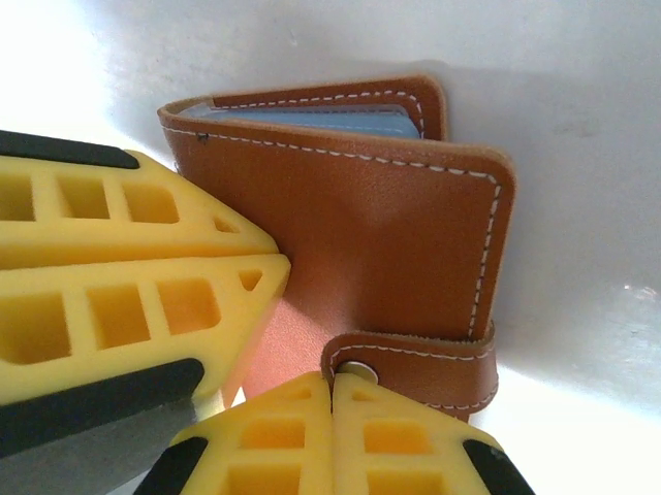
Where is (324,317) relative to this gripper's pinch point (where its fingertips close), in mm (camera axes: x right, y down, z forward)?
(-2, -17, 2)

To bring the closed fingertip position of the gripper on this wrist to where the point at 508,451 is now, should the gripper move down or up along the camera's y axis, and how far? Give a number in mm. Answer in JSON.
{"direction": "down", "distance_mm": 20}

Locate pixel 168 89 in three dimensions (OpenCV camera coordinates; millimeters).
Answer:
(-44, -44, 112)

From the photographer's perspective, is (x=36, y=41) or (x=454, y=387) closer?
(x=454, y=387)

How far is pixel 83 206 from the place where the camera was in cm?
7.7

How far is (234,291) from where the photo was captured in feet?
0.253

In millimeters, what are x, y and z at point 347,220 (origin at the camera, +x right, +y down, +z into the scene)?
(4, -5, 77)

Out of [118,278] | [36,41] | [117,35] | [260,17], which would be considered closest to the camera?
[118,278]

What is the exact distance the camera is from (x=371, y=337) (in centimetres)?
8.5

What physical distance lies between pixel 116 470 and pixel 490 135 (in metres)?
0.090

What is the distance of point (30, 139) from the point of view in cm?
7.4

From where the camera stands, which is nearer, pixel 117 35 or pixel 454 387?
pixel 454 387

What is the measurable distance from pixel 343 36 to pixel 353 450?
7.3 cm

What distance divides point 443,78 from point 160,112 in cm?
6.5

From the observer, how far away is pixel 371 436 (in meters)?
0.070

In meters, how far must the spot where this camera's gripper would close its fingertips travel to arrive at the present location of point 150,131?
0.095

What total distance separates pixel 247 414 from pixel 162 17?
96mm

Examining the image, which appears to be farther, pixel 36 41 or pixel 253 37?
pixel 36 41

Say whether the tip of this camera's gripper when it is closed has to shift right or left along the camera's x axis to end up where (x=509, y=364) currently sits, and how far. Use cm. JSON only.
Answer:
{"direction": "right", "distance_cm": 4.0}

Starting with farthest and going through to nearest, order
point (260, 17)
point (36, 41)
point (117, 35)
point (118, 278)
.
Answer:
point (36, 41), point (117, 35), point (260, 17), point (118, 278)

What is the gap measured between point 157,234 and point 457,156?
0.179 ft

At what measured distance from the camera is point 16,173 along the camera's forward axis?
0.068 meters

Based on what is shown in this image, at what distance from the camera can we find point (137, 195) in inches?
3.25

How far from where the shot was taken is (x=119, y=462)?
0.070m

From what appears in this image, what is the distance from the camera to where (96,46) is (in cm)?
12.0

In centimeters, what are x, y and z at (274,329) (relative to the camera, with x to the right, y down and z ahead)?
(-1.5, 2.3, 11.3)
